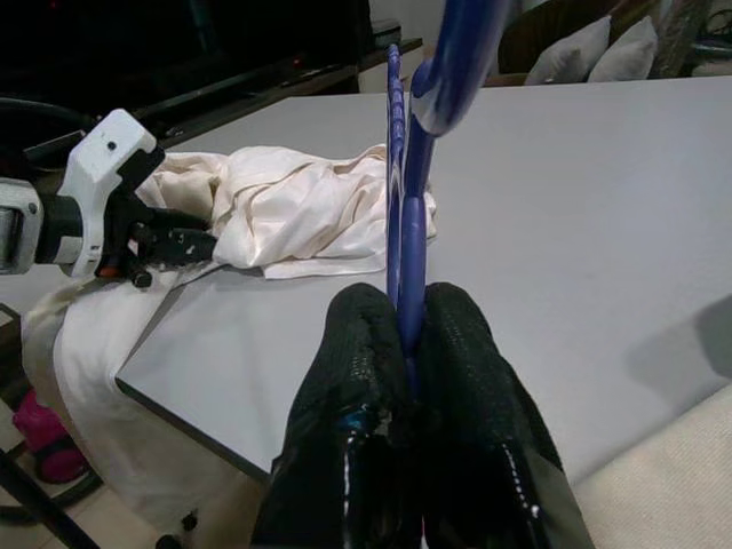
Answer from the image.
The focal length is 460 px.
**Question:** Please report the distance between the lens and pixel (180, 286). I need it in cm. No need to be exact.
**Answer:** Approximately 40 cm.

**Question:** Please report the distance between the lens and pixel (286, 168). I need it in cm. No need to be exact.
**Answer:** Approximately 44 cm.

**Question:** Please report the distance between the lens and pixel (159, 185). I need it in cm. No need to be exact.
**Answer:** Approximately 40 cm.

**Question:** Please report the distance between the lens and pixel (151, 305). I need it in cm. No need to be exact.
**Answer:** Approximately 36 cm.

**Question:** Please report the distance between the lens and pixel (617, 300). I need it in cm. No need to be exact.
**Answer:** Approximately 27 cm.

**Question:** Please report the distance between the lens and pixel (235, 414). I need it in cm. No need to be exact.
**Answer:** Approximately 26 cm.

